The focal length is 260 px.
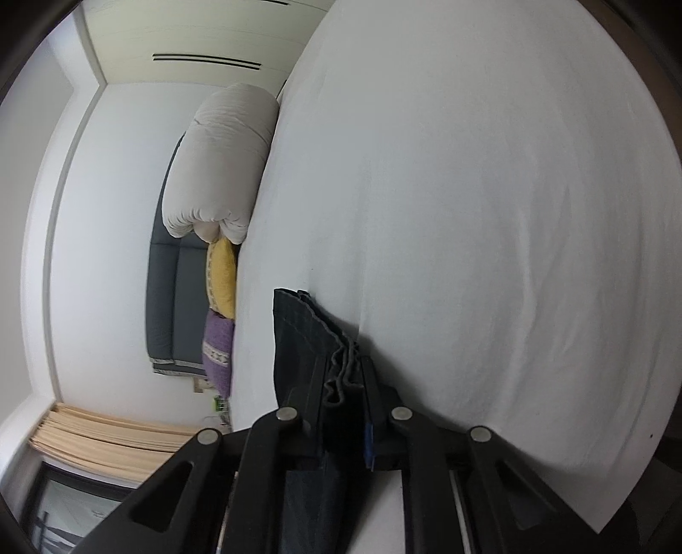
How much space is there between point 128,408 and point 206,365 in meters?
1.302

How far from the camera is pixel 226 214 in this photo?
32.85 inches

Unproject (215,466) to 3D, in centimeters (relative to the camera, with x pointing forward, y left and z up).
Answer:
(6.0, 3.8, -5.1)

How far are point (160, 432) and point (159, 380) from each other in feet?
1.524

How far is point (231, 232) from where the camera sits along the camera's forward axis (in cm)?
102.6

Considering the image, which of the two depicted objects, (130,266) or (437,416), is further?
(130,266)

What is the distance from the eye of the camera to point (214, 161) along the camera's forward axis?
30.14 inches

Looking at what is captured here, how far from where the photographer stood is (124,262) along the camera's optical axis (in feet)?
5.148

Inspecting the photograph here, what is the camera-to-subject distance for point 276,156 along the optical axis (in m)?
0.636

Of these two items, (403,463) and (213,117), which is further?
(213,117)

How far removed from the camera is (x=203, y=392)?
1977mm

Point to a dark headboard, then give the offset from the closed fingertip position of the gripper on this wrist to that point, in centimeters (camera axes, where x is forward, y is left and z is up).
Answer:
(170, 277), offset (157.6, 129.9, 17.9)

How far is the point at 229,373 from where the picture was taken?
3.934 feet

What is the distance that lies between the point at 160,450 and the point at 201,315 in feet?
3.815

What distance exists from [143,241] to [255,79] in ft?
5.675

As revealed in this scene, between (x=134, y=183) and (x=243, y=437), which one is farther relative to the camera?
(x=134, y=183)

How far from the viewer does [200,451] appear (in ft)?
0.206

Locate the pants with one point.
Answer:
(303, 336)

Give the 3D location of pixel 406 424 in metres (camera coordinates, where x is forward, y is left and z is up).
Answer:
(0.077, -0.021, -0.042)
